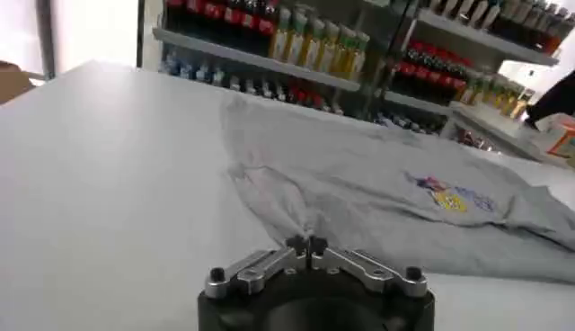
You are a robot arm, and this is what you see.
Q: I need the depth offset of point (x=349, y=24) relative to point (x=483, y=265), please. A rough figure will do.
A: ~1264 mm.
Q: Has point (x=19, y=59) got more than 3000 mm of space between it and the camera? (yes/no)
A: No.
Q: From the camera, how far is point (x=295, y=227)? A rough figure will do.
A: ~256 mm.
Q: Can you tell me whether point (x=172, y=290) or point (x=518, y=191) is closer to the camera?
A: Point (x=172, y=290).
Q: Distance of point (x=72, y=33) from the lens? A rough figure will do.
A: ~1621 mm.
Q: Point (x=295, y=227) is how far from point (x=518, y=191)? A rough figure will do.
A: ~467 mm.
